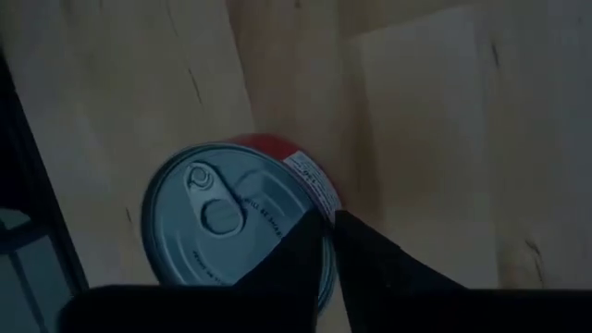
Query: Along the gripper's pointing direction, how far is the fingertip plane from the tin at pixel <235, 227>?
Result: 0.8 centimeters
